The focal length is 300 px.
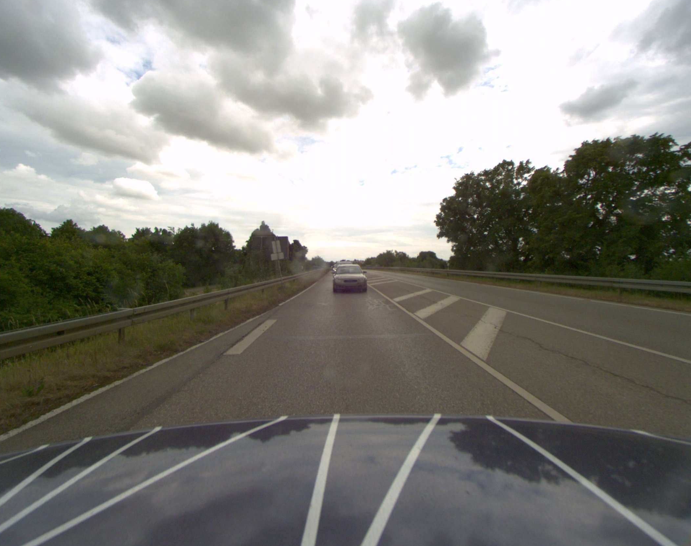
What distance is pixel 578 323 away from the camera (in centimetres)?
755

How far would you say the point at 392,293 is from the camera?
601 inches

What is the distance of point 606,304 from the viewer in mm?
10239

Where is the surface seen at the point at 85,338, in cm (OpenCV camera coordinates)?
(-394, 99, 441)

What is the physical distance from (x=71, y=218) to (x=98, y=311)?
4647cm

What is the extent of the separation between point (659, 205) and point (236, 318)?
887 inches

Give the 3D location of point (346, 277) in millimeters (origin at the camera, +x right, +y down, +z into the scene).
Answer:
(23, 233, 14944)

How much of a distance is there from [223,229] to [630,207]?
45065 mm

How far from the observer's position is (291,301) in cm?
1294

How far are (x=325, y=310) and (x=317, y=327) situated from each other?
272cm

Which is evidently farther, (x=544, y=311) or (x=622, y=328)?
(x=544, y=311)

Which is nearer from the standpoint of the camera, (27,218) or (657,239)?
(657,239)

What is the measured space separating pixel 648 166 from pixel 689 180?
2.14m

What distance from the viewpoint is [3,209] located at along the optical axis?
34.5 metres

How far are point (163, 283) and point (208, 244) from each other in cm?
2062

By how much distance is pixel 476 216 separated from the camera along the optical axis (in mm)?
27964

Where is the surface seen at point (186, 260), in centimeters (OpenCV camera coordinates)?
(-2148, -173, 3945)

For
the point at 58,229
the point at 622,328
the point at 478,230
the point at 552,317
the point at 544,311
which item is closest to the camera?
the point at 622,328

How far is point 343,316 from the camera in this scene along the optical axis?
9.27 metres

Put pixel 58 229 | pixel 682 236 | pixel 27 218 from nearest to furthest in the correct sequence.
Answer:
1. pixel 682 236
2. pixel 27 218
3. pixel 58 229

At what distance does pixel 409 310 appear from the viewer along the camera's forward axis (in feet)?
32.8

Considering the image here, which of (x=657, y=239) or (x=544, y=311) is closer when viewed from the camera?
(x=544, y=311)

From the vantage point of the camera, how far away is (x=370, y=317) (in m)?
8.94
